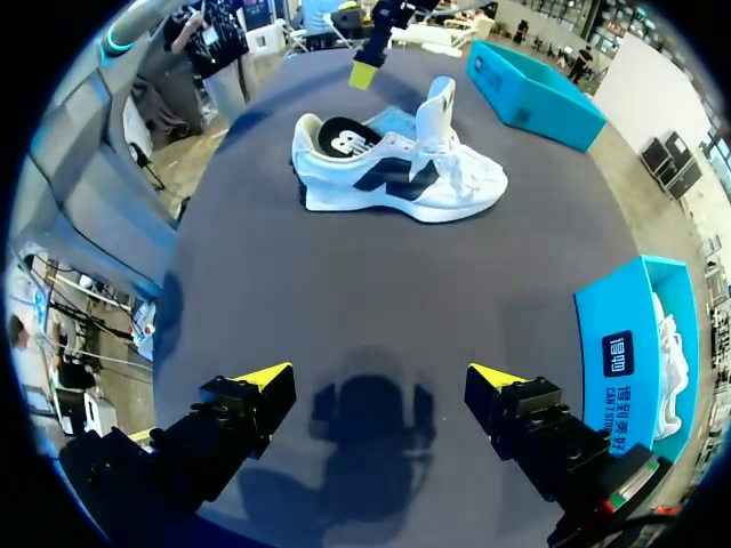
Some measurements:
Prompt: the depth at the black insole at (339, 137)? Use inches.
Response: 9.8 in

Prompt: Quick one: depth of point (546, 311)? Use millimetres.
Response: 271 mm

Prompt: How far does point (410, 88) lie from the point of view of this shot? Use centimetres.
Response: 45.5 cm

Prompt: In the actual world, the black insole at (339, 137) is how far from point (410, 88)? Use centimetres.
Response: 39.0 cm

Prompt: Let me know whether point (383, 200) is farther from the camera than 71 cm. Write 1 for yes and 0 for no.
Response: 0

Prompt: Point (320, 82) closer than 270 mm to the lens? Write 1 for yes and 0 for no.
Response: 0

